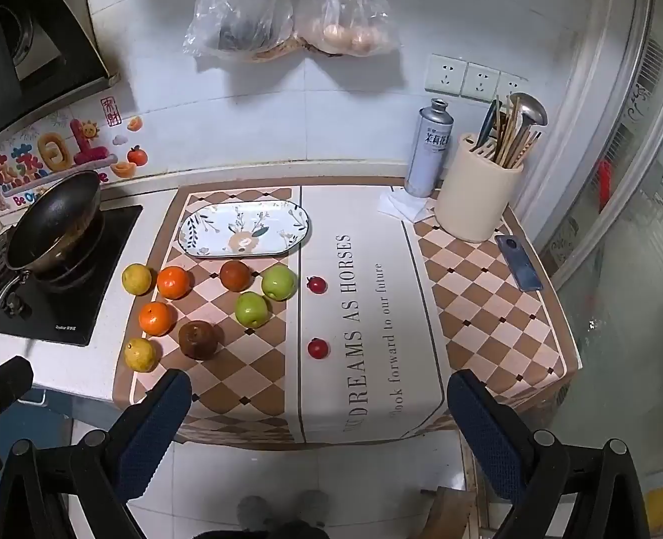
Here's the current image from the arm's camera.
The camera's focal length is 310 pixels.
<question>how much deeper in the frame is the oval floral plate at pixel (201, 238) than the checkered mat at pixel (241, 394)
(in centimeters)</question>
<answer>18.6 cm</answer>
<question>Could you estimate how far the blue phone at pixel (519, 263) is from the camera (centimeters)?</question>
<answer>60.9 cm</answer>
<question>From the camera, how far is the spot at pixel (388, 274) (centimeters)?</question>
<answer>58.9 cm</answer>
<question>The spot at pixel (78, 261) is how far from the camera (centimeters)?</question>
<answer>50.7 cm</answer>
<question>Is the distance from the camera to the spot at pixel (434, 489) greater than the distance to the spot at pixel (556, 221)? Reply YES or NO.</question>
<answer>YES</answer>
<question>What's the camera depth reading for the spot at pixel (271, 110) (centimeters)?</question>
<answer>62.4 cm</answer>
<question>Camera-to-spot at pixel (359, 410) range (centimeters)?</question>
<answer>43.1 cm</answer>
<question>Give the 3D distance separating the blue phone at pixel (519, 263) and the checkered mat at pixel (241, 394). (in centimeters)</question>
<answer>62.6 cm</answer>
